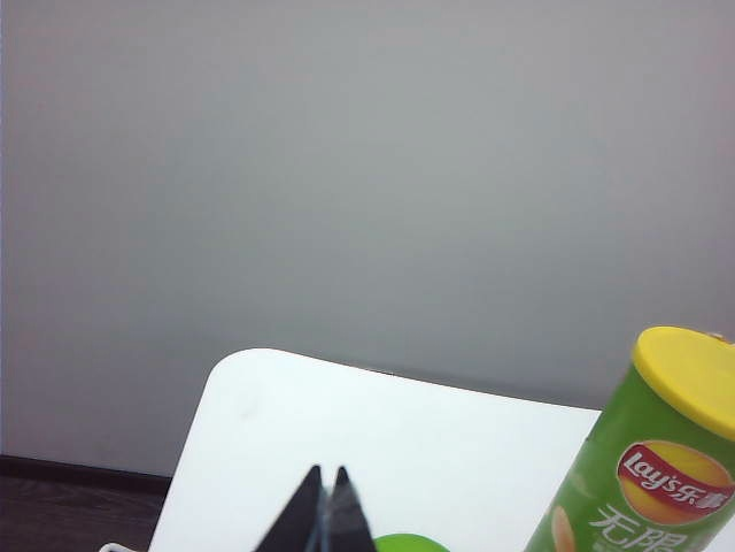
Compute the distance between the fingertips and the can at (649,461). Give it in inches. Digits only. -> 7.3
